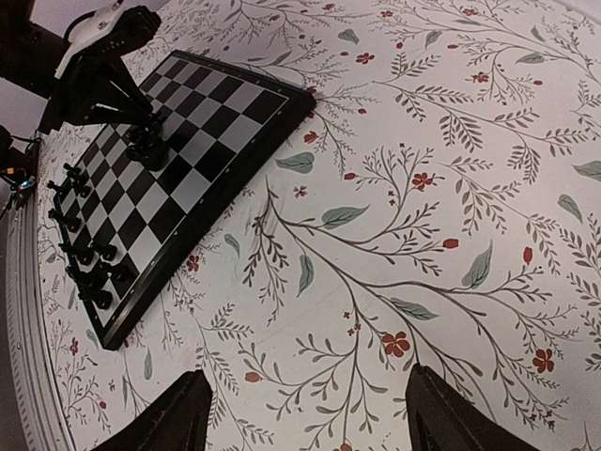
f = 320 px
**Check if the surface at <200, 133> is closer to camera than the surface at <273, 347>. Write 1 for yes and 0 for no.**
0

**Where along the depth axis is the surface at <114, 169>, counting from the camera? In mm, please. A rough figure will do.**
318 mm or so.

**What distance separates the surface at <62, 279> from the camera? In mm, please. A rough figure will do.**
The surface at <62, 279> sits about 312 mm away.

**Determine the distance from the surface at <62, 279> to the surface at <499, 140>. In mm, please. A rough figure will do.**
Close to 466 mm.

